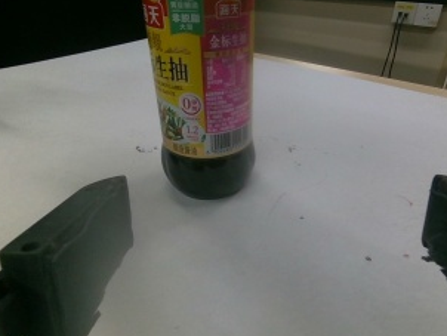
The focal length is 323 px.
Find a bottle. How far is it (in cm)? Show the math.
Position in the image: (205, 94)
Edge pixels: (157, 94), (251, 94)
Apparent size = 251 - 157 = 94 px
Physical size ≈ 5.4 cm
Depth = focal length × physical size / apparent size = 323 × 5.4 / 94 = 18.6 cm
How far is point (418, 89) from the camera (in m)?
0.47
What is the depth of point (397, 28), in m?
1.30
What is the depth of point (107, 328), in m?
0.14
